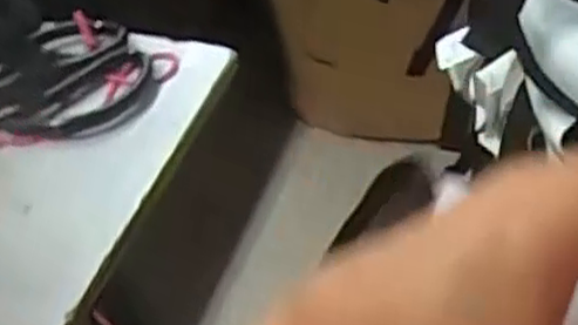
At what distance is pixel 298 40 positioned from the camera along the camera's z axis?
1.364 m

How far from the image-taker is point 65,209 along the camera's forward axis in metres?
0.490

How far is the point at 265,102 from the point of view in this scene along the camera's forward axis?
1.429 metres

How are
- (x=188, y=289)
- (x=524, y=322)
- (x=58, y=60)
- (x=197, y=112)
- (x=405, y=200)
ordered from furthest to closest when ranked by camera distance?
(x=188, y=289), (x=58, y=60), (x=197, y=112), (x=405, y=200), (x=524, y=322)

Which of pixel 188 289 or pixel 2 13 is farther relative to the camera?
pixel 188 289

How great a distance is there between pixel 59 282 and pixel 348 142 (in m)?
1.010

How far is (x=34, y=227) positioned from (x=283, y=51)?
950 millimetres

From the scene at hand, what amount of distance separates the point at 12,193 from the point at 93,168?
0.157 feet

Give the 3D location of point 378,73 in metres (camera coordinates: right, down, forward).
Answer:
(0.113, -0.113, 1.110)

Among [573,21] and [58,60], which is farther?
[58,60]

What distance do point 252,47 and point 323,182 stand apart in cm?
24.9

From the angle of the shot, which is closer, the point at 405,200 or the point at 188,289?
the point at 405,200

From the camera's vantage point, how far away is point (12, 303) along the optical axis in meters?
0.439

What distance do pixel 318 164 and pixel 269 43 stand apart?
0.214 m

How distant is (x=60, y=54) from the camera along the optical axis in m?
0.584

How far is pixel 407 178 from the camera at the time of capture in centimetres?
44.3

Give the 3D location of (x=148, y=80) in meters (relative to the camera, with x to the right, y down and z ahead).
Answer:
(-0.089, -0.052, 0.554)

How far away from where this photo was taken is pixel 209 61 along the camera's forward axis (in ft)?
1.843

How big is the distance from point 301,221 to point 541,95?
978 millimetres

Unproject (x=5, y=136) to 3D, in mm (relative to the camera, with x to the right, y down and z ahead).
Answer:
(-172, -16, 528)

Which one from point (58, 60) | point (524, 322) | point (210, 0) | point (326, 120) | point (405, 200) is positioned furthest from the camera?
point (326, 120)

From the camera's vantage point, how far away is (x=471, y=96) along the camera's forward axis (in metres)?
0.681

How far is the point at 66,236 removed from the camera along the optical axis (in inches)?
18.69
